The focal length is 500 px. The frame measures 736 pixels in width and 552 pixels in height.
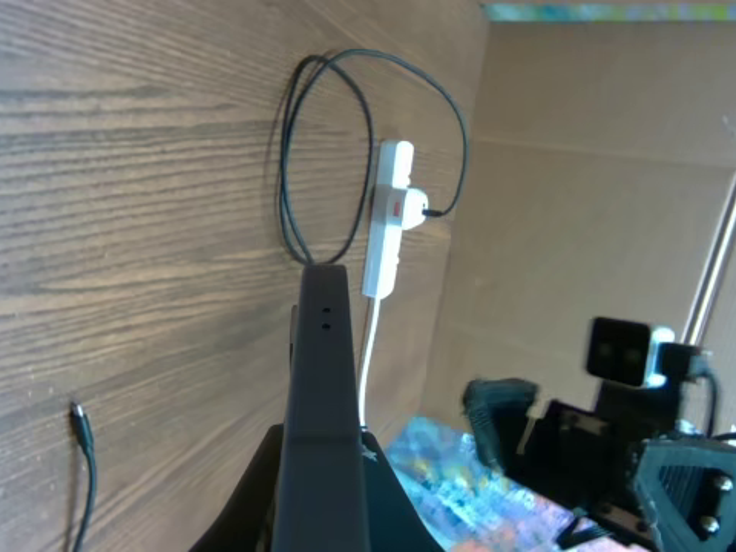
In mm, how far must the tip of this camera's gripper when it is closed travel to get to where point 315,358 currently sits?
20

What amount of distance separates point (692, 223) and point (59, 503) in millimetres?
927

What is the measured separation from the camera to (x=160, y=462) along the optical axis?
1.272ft

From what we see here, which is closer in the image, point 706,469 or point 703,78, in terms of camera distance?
point 706,469

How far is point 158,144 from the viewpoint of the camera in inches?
12.53

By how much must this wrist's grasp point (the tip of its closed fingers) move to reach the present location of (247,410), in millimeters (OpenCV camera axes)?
(-111, 99, 391)

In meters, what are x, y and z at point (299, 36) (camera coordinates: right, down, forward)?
(-0.060, -0.210, 0.430)

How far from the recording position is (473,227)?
38.88 inches

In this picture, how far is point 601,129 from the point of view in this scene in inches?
34.49

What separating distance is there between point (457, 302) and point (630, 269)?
30.8cm

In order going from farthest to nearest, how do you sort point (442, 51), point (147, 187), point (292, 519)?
point (442, 51)
point (147, 187)
point (292, 519)

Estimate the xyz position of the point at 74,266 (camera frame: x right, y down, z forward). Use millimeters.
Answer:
(-174, -6, 281)

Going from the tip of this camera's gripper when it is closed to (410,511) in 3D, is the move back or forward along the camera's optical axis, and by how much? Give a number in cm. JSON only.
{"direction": "back", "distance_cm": 3.1}

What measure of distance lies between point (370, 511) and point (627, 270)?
36.87 inches

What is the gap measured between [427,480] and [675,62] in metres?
0.908

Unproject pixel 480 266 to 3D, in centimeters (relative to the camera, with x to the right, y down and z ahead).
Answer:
(21.7, -1.9, 99.0)

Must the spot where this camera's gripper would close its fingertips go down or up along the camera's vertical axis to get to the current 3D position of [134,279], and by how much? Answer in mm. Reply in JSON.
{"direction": "up", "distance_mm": 31}

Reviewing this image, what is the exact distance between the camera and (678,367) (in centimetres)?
31.8

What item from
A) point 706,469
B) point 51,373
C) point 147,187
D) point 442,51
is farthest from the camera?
point 442,51

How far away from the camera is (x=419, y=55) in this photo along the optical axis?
2.207ft

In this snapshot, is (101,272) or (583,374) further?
(583,374)

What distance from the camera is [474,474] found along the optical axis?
107.1cm

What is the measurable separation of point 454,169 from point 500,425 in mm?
671

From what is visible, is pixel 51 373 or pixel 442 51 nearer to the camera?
pixel 51 373

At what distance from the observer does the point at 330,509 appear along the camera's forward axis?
6.4 centimetres

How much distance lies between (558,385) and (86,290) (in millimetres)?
871

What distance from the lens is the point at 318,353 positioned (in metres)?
0.091
